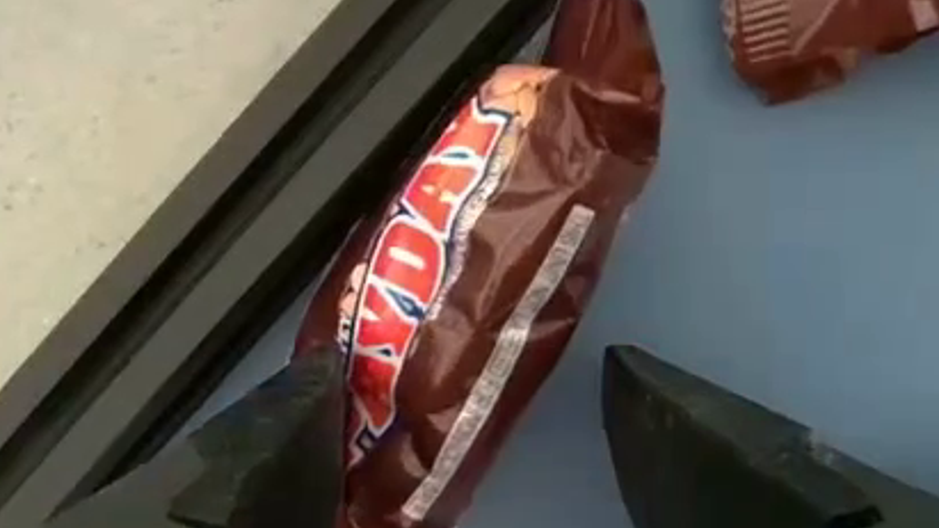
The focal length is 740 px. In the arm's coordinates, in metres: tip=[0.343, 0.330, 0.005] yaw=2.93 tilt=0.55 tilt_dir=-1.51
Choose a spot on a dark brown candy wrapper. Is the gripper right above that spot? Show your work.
Dark brown candy wrapper: at (485, 280)
Going straight down, the gripper lands at: (478, 392)
Error right in the picture ~ 0.003 m
Error up in the picture ~ 0.013 m
Picture right, in the arm's axes = (cos(yaw), sin(yaw)) = (cos(2.93), sin(2.93)) = (-0.978, 0.210)
Picture up, in the arm's axes = (-sin(yaw), cos(yaw)) = (-0.210, -0.978)
Move = error right * picture right + error up * picture up = 0.003 * (-0.978, 0.210) + 0.013 * (-0.210, -0.978) = (-0.006, -0.012) m
New position = tip + move = (0.343, 0.330) + (-0.006, -0.012) = (0.337, 0.318) m
Distance to move = sqrt((-0.006)**2 + (-0.012)**2) = 0.013 m
Lined up (within 0.02 m)? 0.013 < 0.02, so yes
